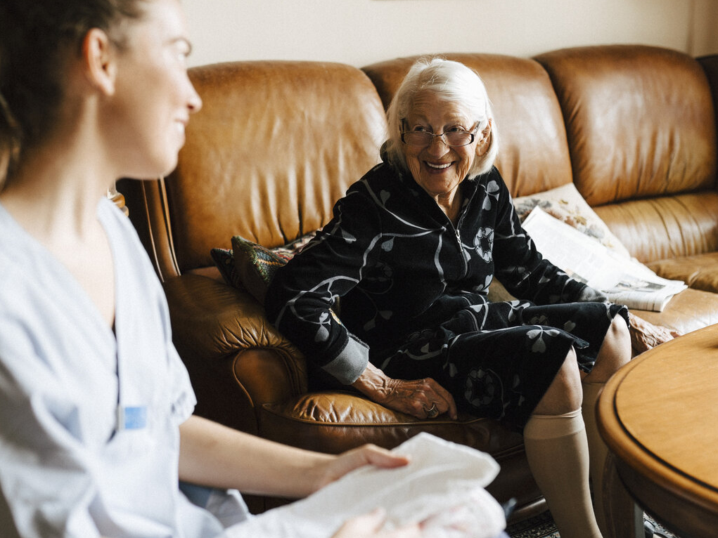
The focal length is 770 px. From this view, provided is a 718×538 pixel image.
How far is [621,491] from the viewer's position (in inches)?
56.0

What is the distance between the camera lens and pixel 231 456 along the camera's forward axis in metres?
0.95

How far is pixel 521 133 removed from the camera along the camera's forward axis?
108 inches

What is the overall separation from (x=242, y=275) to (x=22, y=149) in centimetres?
109

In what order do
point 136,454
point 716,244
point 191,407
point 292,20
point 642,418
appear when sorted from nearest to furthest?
point 136,454
point 191,407
point 642,418
point 292,20
point 716,244

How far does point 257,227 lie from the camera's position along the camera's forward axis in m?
2.21

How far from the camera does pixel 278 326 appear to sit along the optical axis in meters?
1.64

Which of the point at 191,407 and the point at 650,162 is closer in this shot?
the point at 191,407

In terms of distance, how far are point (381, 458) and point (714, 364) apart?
0.92 metres

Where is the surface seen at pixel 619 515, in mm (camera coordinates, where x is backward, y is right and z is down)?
(-1436, 475, 451)

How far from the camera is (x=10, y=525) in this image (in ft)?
2.17

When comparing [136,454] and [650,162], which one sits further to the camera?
[650,162]

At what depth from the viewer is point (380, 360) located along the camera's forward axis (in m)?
1.78

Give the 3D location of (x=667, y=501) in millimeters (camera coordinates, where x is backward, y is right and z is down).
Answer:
(-1141, 446, 337)

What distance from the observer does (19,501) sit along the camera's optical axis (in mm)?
654

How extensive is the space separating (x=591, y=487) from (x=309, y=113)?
1308 millimetres

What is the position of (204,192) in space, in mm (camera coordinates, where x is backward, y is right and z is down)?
(-2139, -435, -215)

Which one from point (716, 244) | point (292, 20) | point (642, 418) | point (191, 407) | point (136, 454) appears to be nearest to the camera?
point (136, 454)

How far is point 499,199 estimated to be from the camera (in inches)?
76.4

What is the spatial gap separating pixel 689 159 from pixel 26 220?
3011 mm

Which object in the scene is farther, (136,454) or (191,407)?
(191,407)

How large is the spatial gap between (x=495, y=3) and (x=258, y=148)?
1408mm

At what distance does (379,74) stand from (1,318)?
2066mm
